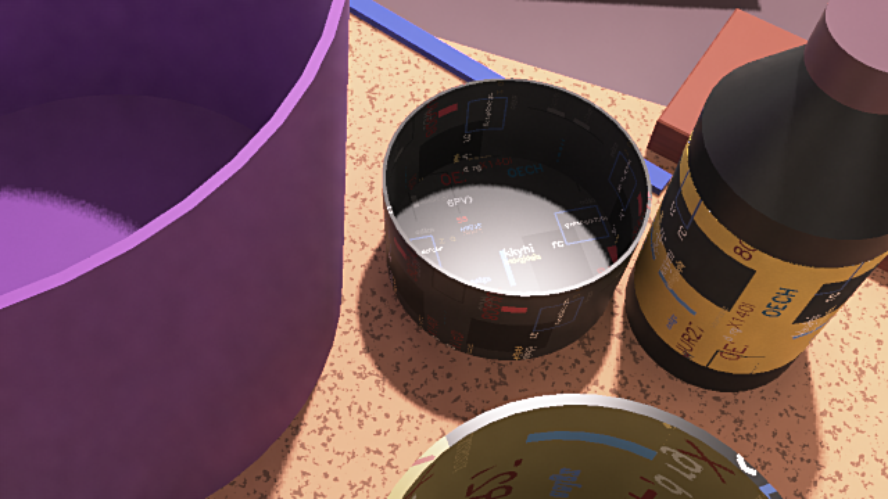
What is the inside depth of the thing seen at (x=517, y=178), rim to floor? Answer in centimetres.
roughly 4 cm
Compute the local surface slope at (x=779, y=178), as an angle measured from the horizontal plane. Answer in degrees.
roughly 55 degrees
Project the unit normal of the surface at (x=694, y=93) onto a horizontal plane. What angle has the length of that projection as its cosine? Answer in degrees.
roughly 90 degrees
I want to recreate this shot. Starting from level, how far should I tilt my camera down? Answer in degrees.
roughly 57 degrees
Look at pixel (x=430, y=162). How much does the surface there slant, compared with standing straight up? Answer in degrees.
roughly 2 degrees
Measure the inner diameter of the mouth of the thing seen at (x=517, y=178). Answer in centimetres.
roughly 8 cm
